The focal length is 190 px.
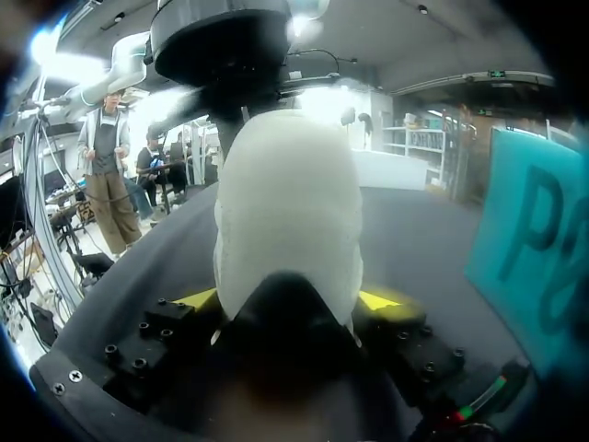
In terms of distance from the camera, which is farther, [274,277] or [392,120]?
[392,120]

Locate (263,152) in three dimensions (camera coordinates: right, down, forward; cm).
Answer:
(-0.9, -2.6, 6.9)

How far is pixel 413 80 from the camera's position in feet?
9.261

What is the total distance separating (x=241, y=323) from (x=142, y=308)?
0.375 feet

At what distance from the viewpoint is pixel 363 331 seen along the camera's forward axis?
7.7 cm

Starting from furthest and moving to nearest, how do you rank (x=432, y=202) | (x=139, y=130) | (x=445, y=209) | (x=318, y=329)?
(x=139, y=130), (x=432, y=202), (x=445, y=209), (x=318, y=329)

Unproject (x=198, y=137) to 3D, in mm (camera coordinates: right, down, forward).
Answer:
(-986, -940, 1825)

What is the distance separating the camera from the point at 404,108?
3.828 m

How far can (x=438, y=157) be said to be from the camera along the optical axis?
2587 millimetres

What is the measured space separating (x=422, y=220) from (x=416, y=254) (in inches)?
5.36

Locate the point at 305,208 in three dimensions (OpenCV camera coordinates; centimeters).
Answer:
(0.6, -0.5, 6.9)

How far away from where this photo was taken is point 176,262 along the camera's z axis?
17.8 centimetres

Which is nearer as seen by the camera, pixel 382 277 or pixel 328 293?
pixel 328 293

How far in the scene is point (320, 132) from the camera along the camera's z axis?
70 millimetres

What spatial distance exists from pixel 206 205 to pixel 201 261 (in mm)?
200

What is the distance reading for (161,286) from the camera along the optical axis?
5.59 inches

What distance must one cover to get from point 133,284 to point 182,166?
238.2cm

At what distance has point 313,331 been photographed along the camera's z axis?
2.67 inches

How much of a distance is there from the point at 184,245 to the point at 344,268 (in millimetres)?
204

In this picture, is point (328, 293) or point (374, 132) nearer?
point (328, 293)

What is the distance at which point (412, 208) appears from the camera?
338mm

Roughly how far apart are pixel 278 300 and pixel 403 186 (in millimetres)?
585

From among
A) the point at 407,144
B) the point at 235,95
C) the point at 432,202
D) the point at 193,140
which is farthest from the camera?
the point at 407,144
